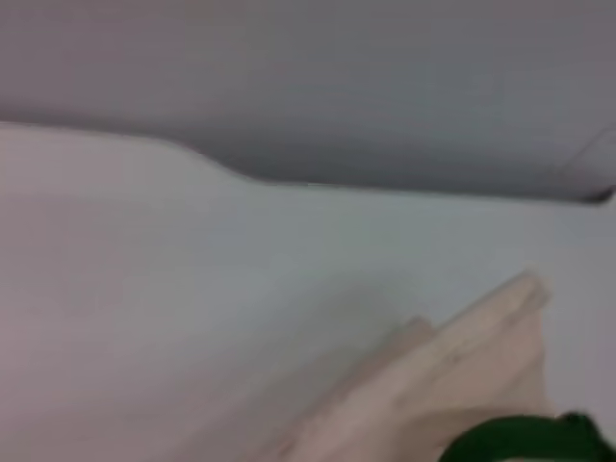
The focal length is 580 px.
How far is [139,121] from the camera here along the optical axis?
34.8 cm

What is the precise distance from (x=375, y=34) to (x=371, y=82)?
35 mm

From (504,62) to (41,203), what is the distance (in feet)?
0.92

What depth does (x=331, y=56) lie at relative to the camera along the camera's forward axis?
33.6 centimetres

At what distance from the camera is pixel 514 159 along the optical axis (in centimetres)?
46.2

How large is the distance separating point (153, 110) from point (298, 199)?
10.4 cm

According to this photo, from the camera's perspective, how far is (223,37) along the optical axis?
0.31m

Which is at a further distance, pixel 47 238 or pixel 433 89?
pixel 433 89

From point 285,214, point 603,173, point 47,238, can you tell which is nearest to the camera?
point 47,238

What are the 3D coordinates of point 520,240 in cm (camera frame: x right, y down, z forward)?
(16.7, 0.5, 45.0)

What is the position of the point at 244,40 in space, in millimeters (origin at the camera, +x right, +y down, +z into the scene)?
(-30, -103, 315)

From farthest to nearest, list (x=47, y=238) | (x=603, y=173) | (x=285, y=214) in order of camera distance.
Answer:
(x=603, y=173), (x=285, y=214), (x=47, y=238)

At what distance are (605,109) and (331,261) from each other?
24.0 centimetres

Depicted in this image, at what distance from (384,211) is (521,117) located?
0.389 feet

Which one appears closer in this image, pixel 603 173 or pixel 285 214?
pixel 285 214

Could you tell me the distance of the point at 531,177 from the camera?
49.1 centimetres

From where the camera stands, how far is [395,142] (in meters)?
0.41

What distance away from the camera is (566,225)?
48.6cm

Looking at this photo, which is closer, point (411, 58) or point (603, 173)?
point (411, 58)

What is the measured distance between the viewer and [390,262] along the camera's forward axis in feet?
1.26

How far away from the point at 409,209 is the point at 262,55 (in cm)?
15.7

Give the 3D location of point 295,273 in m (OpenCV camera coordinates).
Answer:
(-0.003, 0.024, 0.345)

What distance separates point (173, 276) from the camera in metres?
0.31
